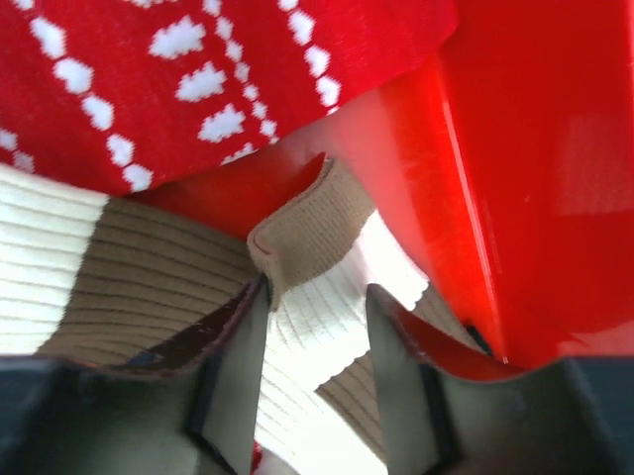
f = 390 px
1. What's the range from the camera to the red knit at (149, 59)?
I'd say 5 inches.
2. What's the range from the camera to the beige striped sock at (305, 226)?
I'd say 6 inches.
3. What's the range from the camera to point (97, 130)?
I'd say 5 inches.
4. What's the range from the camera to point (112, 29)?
I'd say 4 inches.
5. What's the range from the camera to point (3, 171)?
I'd say 4 inches.
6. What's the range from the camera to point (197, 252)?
I'd say 6 inches.
